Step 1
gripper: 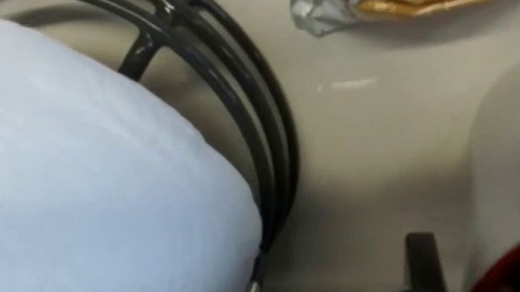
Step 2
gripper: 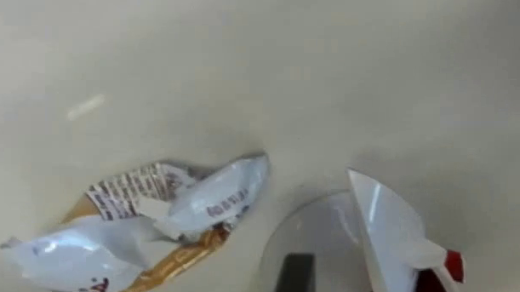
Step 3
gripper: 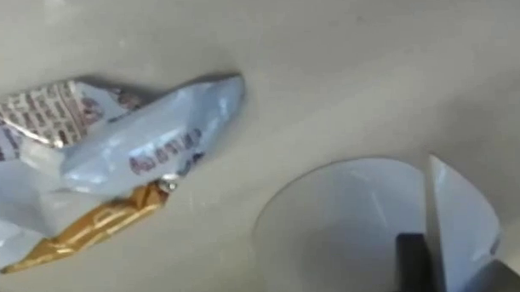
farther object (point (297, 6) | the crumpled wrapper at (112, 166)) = point (297, 6)
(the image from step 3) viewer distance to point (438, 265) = 15.2 centimetres
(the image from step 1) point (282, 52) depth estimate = 24.6 centimetres
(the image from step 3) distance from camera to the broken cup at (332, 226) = 23.0 centimetres
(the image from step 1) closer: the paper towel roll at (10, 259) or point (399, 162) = the paper towel roll at (10, 259)
